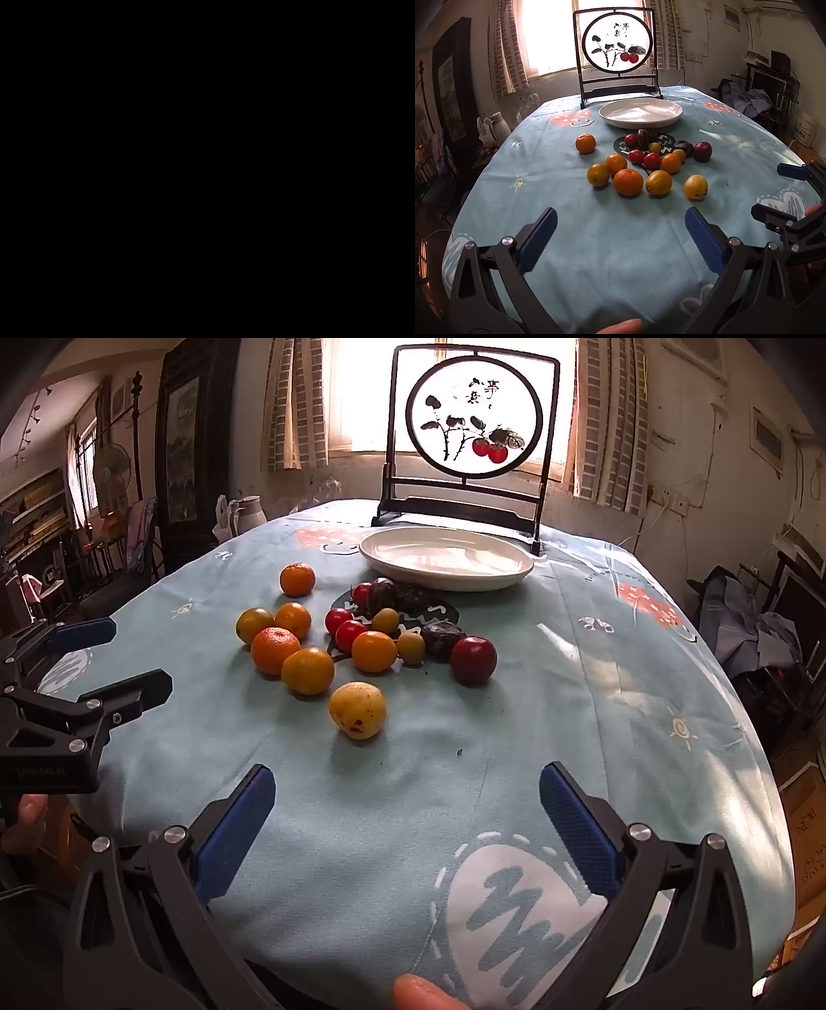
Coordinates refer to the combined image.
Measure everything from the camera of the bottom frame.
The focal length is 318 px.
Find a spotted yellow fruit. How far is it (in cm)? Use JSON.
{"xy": [357, 710], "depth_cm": 19.9}
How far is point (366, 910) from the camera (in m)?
0.118
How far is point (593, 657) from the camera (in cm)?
29.5
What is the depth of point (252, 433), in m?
1.128
